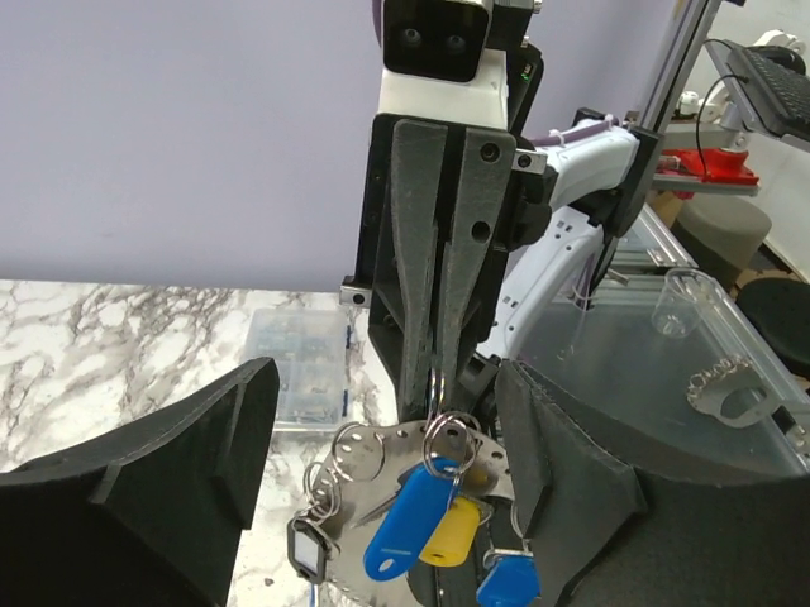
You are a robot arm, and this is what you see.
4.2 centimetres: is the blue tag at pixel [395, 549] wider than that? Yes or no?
no
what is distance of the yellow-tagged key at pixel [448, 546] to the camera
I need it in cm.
Its depth is about 18.1 centimetres.
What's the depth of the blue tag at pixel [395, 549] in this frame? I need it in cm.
Roughly 16.9 centimetres.
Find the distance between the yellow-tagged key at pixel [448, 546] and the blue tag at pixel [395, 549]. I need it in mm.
About 23 millimetres, straight-line.
